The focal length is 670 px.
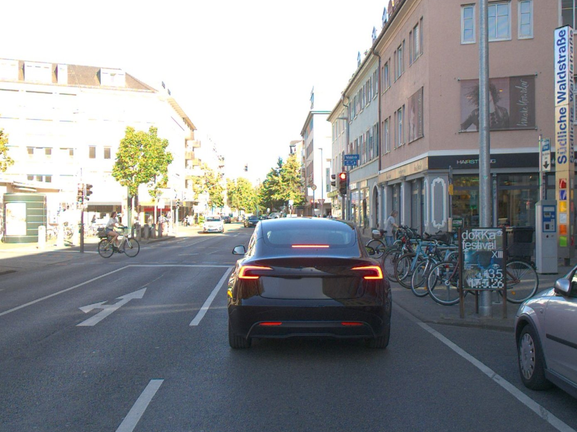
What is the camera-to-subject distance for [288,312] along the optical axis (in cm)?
696

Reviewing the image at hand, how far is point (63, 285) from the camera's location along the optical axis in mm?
15211

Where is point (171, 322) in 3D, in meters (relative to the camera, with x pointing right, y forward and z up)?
(-1.65, 9.46, -1.43)

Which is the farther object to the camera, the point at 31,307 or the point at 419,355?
the point at 31,307

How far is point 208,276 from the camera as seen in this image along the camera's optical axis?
16826 millimetres

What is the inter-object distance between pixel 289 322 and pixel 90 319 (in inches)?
164

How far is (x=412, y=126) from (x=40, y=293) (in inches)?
857

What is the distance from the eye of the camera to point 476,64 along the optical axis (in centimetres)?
2798

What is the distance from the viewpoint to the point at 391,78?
37.6 metres

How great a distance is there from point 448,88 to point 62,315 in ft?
71.3

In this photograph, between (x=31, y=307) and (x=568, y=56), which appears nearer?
(x=31, y=307)

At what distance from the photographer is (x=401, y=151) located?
3476 centimetres

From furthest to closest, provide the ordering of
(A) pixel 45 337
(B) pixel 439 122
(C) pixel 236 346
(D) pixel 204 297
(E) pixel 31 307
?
(B) pixel 439 122, (D) pixel 204 297, (E) pixel 31 307, (A) pixel 45 337, (C) pixel 236 346

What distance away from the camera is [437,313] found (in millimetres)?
10162

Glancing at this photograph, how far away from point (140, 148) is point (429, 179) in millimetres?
24032

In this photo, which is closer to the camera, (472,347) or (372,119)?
(472,347)

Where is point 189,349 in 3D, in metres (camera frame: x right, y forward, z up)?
(-1.13, 7.63, -1.44)

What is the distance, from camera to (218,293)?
42.8 ft

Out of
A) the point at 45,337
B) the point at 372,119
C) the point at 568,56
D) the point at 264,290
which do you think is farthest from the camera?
the point at 372,119

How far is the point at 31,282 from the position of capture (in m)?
16.6

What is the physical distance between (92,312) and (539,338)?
23.0 ft

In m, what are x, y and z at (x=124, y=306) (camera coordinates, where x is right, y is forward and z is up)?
(-2.71, 11.12, -1.43)

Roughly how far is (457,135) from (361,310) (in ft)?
74.2
